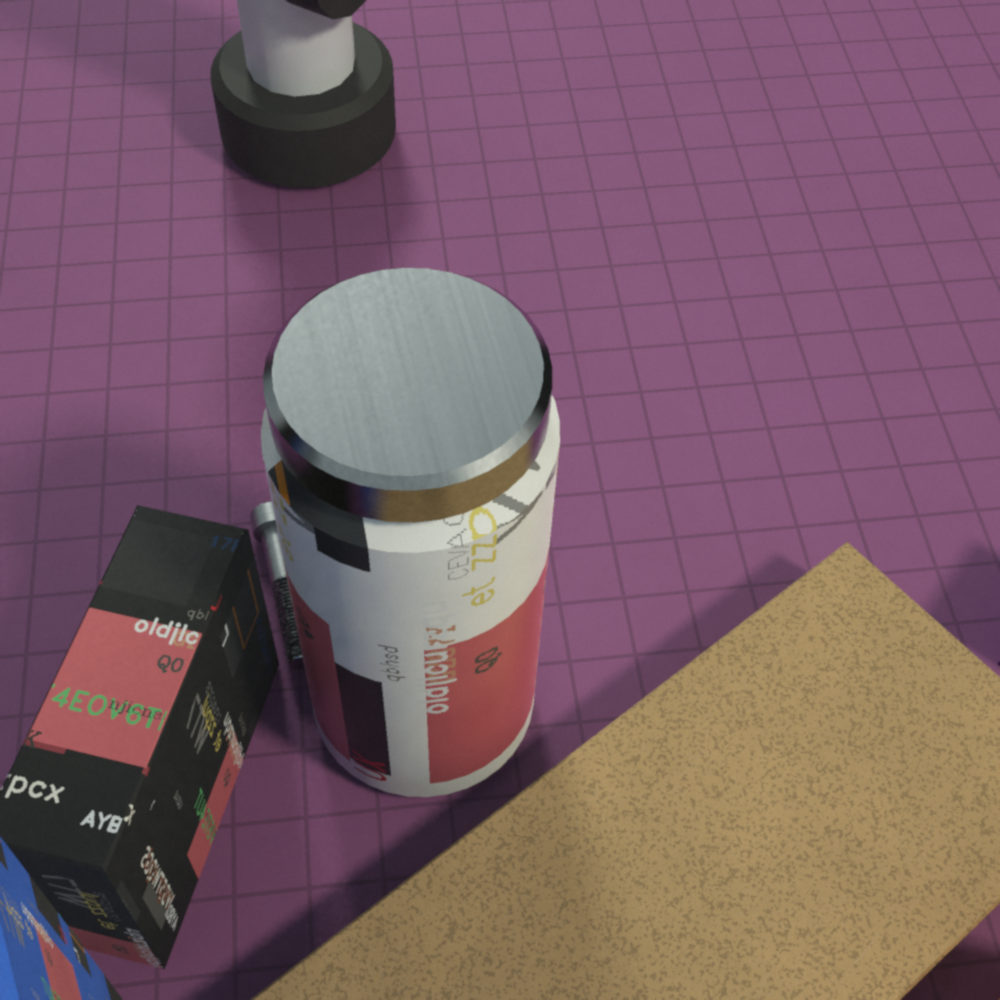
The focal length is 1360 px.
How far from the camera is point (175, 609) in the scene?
0.330 meters

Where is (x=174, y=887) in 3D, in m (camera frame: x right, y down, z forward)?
(-0.083, 0.098, 0.346)

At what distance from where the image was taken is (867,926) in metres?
0.339

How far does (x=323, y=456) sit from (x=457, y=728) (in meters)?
0.108

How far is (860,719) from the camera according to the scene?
1.218ft

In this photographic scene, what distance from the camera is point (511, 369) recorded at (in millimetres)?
275

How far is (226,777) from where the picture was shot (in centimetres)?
37.2

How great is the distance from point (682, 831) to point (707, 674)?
0.153ft

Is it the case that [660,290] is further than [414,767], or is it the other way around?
[660,290]

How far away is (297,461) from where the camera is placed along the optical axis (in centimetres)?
26.7

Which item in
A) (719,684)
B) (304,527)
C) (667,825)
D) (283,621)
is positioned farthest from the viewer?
(283,621)

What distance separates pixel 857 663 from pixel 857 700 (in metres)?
0.012

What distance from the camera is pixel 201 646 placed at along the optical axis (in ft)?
1.071

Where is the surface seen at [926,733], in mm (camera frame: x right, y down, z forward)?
(116, 63, 369)

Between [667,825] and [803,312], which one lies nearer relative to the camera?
[667,825]

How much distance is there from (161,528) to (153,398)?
0.424 feet

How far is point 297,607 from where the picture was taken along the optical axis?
32.4cm

